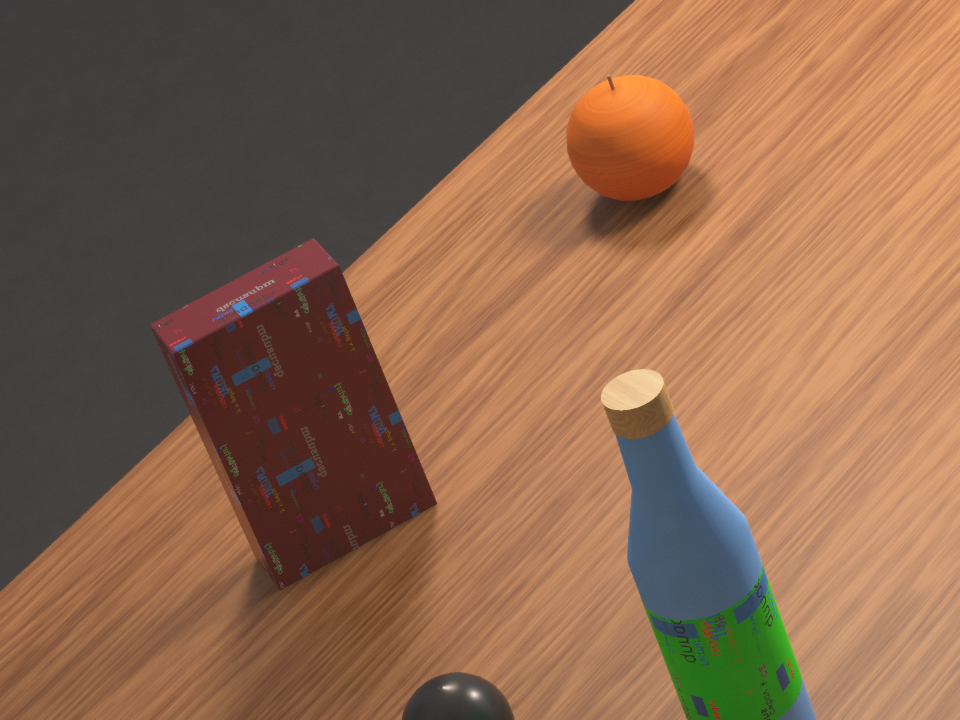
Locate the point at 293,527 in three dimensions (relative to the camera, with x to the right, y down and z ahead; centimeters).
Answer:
(-10.4, 9.3, 195.4)

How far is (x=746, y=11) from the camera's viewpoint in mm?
2323

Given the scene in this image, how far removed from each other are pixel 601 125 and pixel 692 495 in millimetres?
547

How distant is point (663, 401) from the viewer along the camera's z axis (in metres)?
1.604

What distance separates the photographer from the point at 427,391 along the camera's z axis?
2.082 metres

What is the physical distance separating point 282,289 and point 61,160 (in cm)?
232.1

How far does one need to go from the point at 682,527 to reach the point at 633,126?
547 mm

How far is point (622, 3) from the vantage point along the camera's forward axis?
4049 millimetres

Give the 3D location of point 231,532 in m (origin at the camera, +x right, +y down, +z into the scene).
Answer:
(-0.144, 0.100, 2.029)

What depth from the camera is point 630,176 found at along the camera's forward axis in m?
2.139

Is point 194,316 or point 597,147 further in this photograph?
point 597,147

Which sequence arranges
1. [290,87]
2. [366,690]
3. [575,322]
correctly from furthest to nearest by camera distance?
1. [290,87]
2. [575,322]
3. [366,690]

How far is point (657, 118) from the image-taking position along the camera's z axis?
2134mm

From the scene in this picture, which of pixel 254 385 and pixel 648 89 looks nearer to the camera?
pixel 254 385

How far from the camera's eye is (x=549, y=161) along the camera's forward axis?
2.249 meters

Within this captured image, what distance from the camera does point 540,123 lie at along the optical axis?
229.0cm

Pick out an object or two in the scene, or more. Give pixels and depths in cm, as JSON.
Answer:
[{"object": "bottle", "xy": [699, 570], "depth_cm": 163.4}]

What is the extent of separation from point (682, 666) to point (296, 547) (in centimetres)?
35.2
